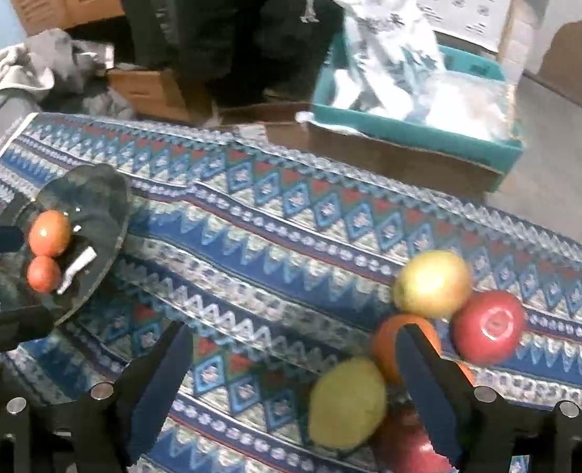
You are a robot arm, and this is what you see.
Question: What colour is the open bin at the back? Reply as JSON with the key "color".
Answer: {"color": "teal"}

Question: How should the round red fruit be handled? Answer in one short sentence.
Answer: Grip it gently around its sides so it doesn't bruise or roll away.

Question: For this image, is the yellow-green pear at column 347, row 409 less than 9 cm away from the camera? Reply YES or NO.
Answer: NO

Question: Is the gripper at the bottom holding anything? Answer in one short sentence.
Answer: It isn't clear, but its right finger is in front of some of the fruit and may be touching it.

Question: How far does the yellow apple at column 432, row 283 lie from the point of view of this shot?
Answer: Roughly 25.1 cm

